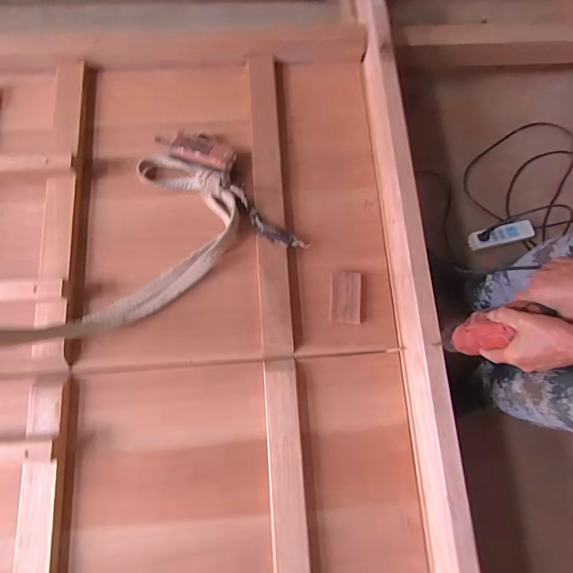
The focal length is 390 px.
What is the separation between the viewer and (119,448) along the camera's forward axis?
2.851 ft

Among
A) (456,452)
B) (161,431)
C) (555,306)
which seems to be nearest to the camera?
(555,306)

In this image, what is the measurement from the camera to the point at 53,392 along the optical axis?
0.889 metres

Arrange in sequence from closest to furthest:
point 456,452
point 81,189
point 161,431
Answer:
point 456,452 < point 161,431 < point 81,189

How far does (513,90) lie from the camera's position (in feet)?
4.697

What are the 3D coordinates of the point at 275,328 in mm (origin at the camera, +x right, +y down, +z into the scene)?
(-26, 101, 930)

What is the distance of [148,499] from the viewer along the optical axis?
2.785ft

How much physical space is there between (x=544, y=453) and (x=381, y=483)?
0.479m

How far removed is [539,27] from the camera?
4.115 ft

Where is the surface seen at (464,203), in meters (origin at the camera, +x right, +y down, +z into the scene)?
(0.558, -0.258, 1.225)

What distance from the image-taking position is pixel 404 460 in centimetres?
88.5

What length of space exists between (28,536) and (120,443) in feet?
0.814

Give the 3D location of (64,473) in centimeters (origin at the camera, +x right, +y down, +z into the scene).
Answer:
(-47.2, 39.8, 83.4)

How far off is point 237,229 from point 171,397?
1.428ft

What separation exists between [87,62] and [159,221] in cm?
51.8

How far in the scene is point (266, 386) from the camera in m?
0.901

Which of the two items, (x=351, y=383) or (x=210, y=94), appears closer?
(x=351, y=383)

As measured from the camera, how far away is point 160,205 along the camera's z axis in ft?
3.424

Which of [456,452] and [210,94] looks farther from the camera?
[210,94]

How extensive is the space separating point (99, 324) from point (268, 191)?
52.3 centimetres

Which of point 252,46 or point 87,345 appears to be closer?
point 87,345

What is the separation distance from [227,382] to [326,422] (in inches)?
9.89

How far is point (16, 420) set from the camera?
867 millimetres
